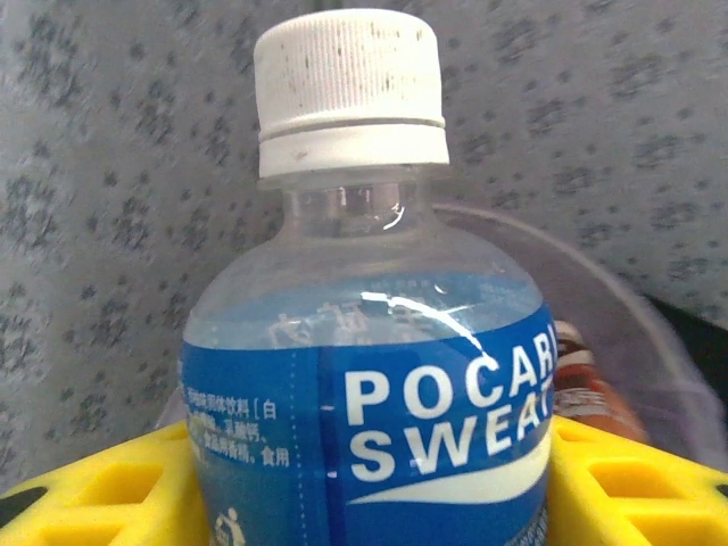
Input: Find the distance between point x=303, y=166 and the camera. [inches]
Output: 2.9 inches
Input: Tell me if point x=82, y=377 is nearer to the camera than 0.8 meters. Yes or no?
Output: yes
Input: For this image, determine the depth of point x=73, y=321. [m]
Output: 0.325 meters
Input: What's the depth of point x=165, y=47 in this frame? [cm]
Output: 31.1 centimeters
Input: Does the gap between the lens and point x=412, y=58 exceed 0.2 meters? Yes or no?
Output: no
